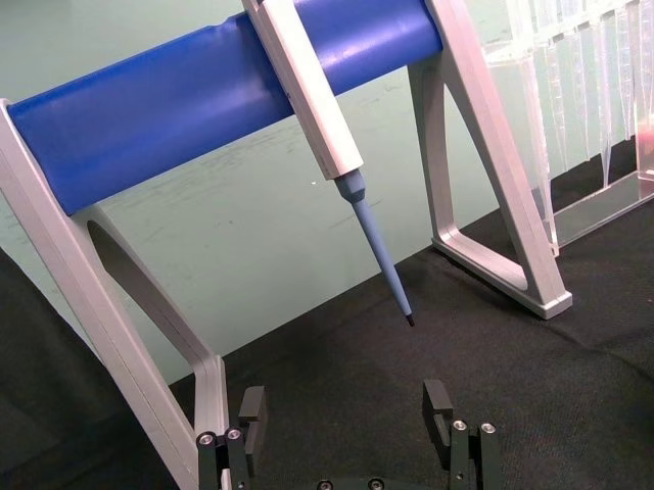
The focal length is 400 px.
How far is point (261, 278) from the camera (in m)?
0.726
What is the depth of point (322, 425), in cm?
29.4
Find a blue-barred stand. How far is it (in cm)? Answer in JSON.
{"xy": [154, 113], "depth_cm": 23.3}
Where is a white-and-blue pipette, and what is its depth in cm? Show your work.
Position in the image: (312, 97)
Endpoints: (320, 166), (357, 149)
Size in the image = √((357 − 320)² + (166 − 149)²) = 41 px
True size ≈ 2.4 cm
Depth = focal length × true size / size in the image = 400 × 2.4 / 41 = 23.4 cm
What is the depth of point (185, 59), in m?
0.234
